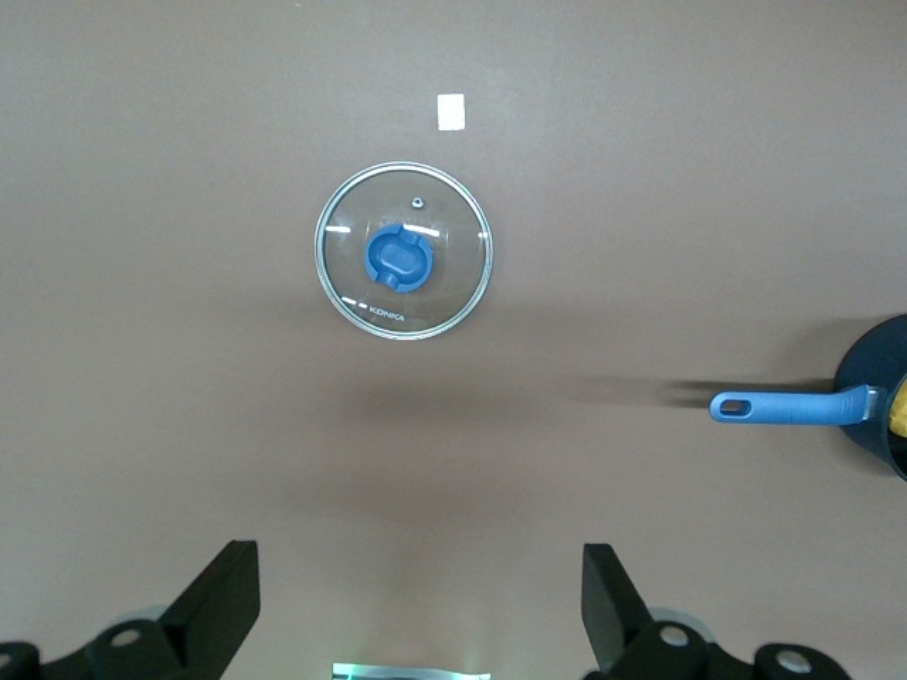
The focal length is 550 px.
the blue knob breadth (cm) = 6.5
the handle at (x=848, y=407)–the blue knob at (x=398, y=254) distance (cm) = 43.2
